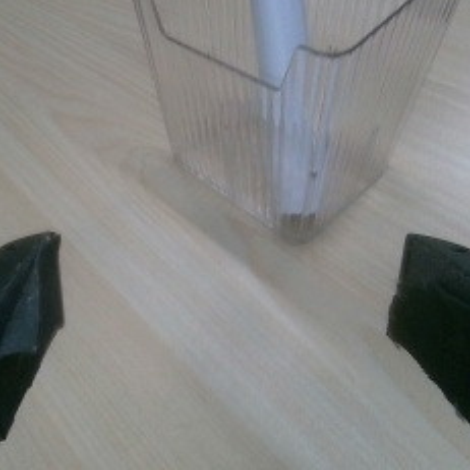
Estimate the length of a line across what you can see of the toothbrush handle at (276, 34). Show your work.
Real size ≈ 2.2 cm
Endpoints: (255, 36), (306, 32)
Size in the image = √((306 − 255)² + (36 − 32)²) = 51 px
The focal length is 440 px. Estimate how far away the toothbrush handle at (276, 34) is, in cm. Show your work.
Depth = focal length × real size / size in the image = 440 × 2.2 / 51 = 19.0 cm
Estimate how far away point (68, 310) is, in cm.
20.9
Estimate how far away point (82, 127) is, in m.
0.291
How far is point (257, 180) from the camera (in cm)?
20.7
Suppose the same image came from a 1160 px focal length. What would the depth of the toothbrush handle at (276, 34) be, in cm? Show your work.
Depth = focal length × real size / size in the image = 1160 × 2.2 / 51 = 50.0 cm
